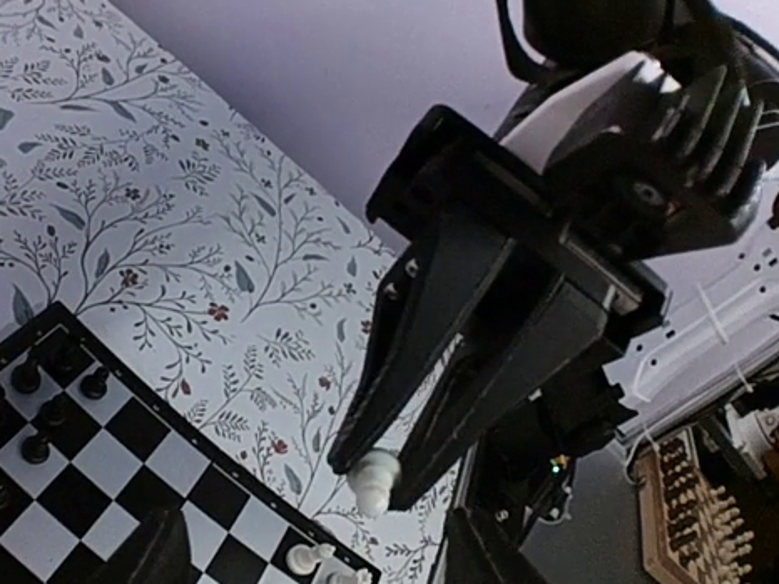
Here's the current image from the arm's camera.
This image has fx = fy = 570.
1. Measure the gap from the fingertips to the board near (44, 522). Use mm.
About 224 mm straight-line.
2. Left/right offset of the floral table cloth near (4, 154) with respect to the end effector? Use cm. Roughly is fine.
Looks like 25 cm to the left.
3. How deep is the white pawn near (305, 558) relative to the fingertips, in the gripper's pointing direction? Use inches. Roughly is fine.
The white pawn near (305, 558): 6 in.
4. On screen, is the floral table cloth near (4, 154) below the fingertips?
No.
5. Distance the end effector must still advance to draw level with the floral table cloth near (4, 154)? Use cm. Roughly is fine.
About 33 cm, forward only.
